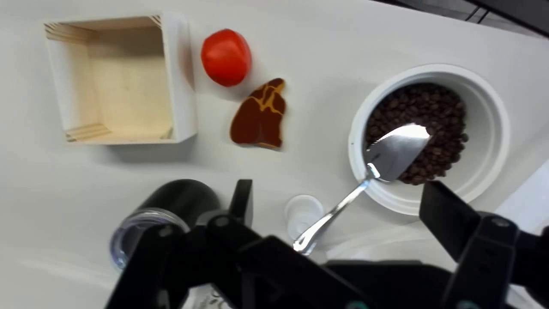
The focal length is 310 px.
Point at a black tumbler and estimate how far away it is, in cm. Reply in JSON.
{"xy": [183, 198], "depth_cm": 34.7}
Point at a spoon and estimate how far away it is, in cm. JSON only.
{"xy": [393, 151], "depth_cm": 35.1}
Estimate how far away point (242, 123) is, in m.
0.379
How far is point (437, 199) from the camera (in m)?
0.143
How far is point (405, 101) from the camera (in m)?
0.347
